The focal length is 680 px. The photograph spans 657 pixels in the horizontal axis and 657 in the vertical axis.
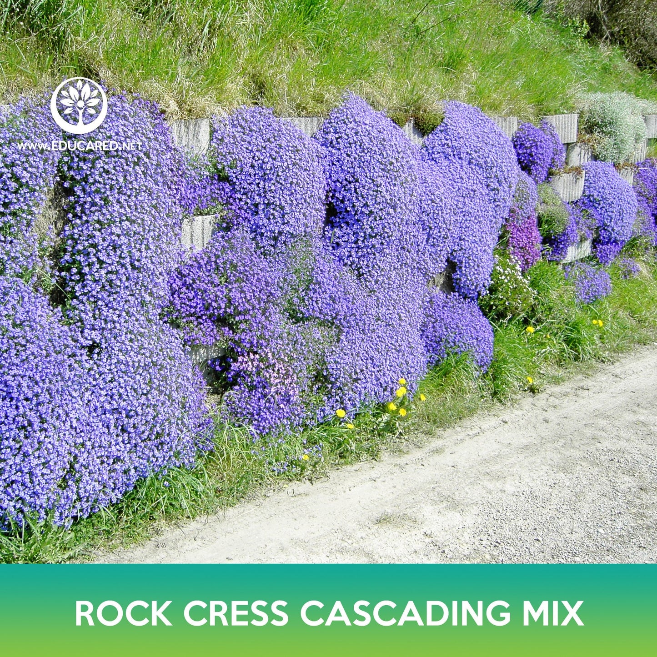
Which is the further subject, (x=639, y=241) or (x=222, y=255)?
(x=639, y=241)

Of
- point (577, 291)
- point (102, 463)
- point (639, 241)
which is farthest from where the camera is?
point (639, 241)

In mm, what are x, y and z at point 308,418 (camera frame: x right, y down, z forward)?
(-122, 557, 4242)

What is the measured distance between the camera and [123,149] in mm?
3562

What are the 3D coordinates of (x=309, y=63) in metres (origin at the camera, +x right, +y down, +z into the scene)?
(-0.13, -1.90, 4.88)

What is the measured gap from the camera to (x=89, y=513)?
11.0 feet

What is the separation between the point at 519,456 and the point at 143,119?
3.05 meters

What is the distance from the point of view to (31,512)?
3.13 m

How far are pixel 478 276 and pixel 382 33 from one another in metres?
2.36

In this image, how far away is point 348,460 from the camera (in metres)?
4.20

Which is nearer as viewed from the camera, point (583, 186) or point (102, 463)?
point (102, 463)

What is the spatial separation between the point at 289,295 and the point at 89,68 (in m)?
1.72

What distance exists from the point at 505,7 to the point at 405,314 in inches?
225

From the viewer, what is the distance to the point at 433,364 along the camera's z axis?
16.9 ft

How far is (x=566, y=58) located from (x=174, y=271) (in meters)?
6.84

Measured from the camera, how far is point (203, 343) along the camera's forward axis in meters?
3.92

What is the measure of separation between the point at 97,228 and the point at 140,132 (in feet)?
1.95

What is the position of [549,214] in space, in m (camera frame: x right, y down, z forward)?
(2.10, -1.09, 6.49)

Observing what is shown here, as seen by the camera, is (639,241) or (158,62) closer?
(158,62)

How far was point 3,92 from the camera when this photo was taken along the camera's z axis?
3.40 m

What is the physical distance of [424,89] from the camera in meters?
5.60

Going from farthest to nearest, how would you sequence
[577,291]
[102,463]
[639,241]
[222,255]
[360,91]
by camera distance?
[639,241]
[577,291]
[360,91]
[222,255]
[102,463]

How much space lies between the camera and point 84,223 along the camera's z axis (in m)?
3.48
